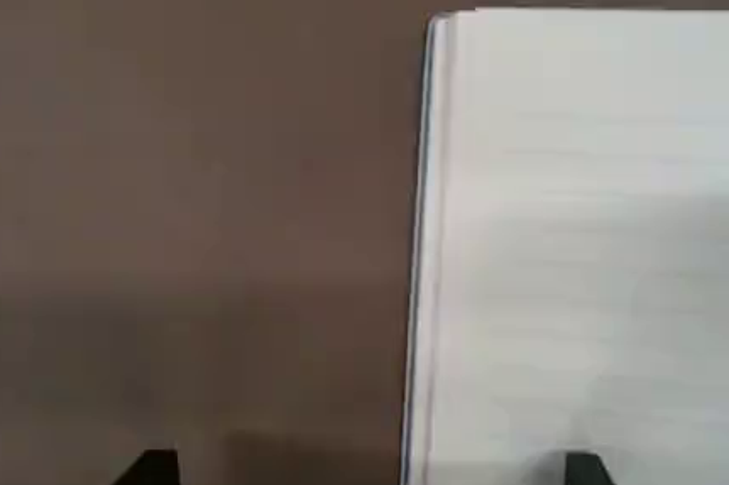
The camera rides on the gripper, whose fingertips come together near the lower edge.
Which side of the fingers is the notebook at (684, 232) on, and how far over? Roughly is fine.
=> 7 cm to the right or so.
